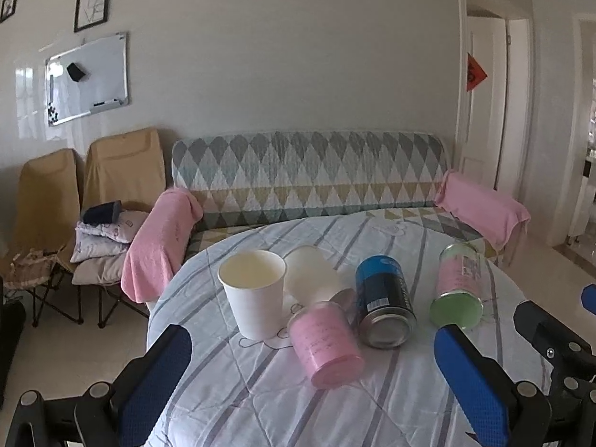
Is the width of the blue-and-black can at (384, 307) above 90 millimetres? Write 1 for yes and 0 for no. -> 0
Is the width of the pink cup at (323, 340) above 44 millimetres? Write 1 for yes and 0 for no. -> 1
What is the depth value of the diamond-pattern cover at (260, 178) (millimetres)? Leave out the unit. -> 1438
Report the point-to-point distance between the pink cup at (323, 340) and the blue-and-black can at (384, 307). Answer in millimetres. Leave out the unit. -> 76
